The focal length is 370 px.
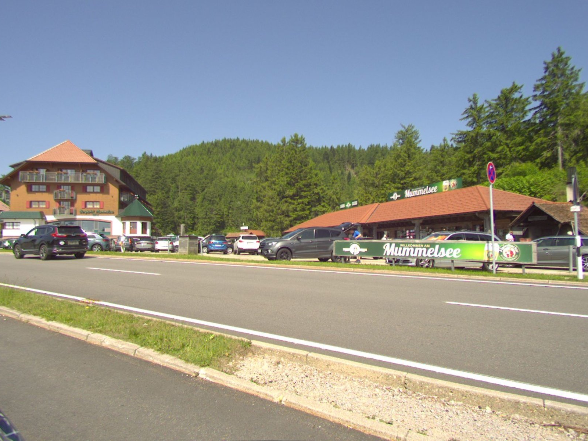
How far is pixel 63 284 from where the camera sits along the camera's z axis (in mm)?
8941

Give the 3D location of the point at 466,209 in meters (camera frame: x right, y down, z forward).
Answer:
(13.15, -0.84, 28.85)

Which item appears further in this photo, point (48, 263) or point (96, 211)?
point (96, 211)

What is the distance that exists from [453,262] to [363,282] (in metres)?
5.46

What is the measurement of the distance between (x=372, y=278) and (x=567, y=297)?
4137 mm

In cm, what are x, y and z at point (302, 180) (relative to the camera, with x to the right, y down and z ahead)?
(155, -715, 6738)

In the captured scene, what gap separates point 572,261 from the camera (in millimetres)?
14979

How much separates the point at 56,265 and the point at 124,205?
210 ft

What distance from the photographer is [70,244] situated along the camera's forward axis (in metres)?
16.0

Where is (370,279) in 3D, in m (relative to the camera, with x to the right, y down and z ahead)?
(2.05, 1.54, 10.01)

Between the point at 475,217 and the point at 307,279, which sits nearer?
the point at 307,279

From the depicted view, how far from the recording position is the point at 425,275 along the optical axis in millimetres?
10743

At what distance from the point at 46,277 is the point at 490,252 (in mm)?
12952

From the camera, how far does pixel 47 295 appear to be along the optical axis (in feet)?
24.5

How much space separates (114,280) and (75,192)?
218 ft

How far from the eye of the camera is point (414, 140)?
70.8m

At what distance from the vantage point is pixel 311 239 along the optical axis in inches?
662

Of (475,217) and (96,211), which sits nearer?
(475,217)

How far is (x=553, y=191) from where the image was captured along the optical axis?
3614cm

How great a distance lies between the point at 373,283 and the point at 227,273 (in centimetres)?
457

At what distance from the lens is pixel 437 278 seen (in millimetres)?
10100

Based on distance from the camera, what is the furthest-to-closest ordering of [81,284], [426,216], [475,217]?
[426,216]
[475,217]
[81,284]

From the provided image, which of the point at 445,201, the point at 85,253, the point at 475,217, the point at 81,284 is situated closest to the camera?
the point at 81,284
